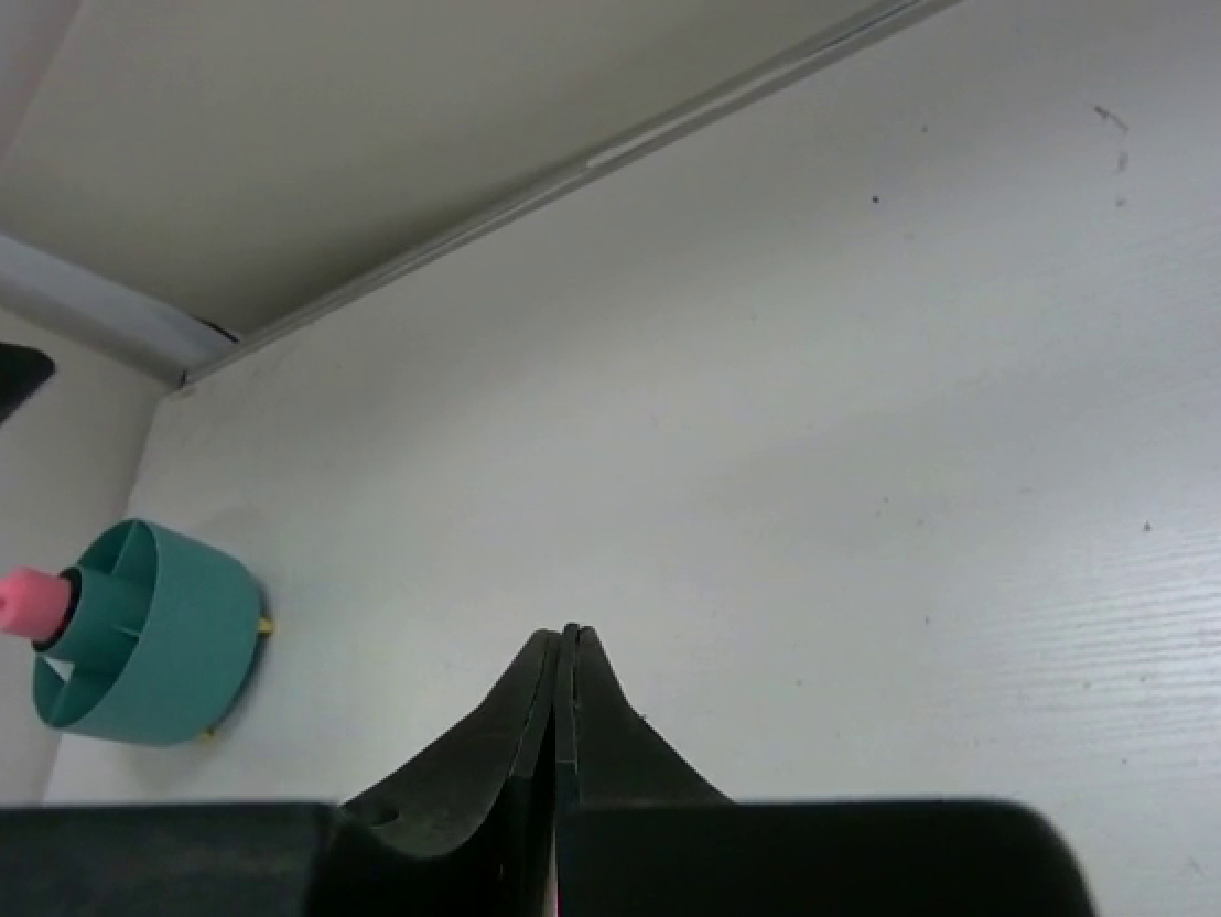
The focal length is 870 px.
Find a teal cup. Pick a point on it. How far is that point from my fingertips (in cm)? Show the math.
Where the fingertips would meet: pixel (566, 647), depth ≈ 14.9 cm
Teal cup: pixel (175, 642), depth ≈ 54.3 cm
Forward = object depth - fingertip depth = 54.3 - 14.9 = 39.4 cm
Right of the fingertips ≈ -25.9 cm
Down from the fingertips ≈ 4.8 cm
Straight-line distance = √(forward² + right² + down²) = √(39.4² + (-25.9)² + 4.8²) = 47.4 cm
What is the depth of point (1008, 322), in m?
0.39
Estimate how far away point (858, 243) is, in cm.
45.0
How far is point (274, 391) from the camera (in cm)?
74.8
